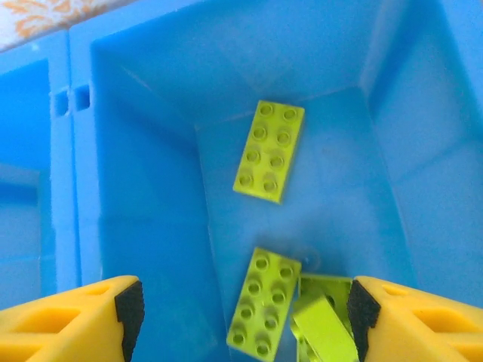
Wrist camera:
the lime green brick at pixel [266, 162] lateral displacement relative to the gripper: right 1.3 cm
forward distance from fingertips along the tool axis to the lime green brick at pixel [266, 162]: 10.7 cm
